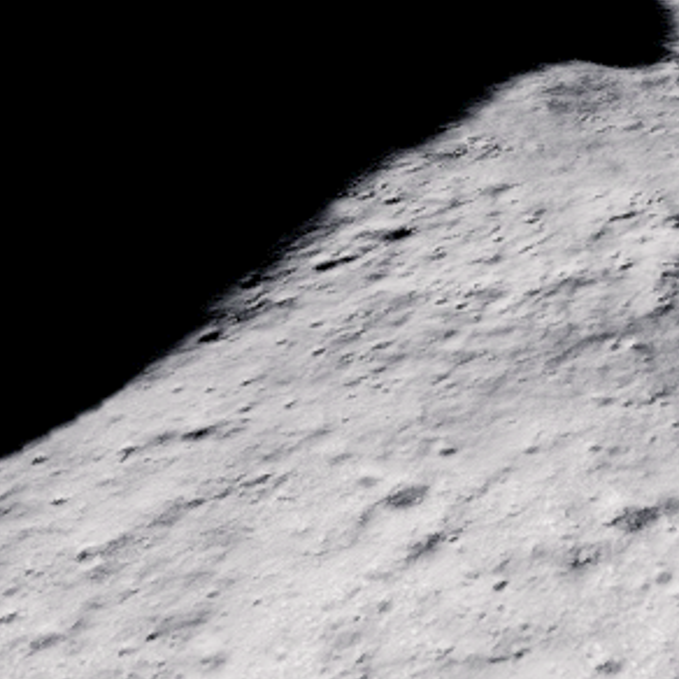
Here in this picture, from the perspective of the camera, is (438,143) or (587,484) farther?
(438,143)

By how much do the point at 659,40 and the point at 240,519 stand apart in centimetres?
3063

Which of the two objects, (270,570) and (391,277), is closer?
(270,570)

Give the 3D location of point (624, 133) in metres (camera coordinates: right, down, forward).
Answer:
(8.94, -6.67, 24.71)

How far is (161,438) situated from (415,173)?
12276 mm

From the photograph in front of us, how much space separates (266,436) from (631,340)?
769 centimetres

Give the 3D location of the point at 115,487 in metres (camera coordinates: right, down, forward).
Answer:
(-4.02, 2.60, 13.14)

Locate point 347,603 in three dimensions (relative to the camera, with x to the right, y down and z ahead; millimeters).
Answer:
(37, 3751, 11361)

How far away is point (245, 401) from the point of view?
15.0 metres

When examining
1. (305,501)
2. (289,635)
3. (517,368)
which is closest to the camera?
(289,635)

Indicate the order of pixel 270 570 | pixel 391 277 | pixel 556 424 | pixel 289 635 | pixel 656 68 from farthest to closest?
pixel 656 68
pixel 391 277
pixel 556 424
pixel 270 570
pixel 289 635

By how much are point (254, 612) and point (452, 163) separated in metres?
15.7

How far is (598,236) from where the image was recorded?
19568 millimetres

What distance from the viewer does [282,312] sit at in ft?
56.9

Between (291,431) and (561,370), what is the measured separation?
5437 mm

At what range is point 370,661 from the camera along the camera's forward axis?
10625 millimetres

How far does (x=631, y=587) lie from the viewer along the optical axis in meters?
11.5

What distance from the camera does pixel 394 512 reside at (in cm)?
1274

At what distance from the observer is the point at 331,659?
10.7 meters

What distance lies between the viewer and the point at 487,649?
1077cm

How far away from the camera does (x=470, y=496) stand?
1299 cm

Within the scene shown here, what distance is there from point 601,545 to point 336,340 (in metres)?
6.62

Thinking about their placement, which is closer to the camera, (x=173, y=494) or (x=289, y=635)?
(x=289, y=635)
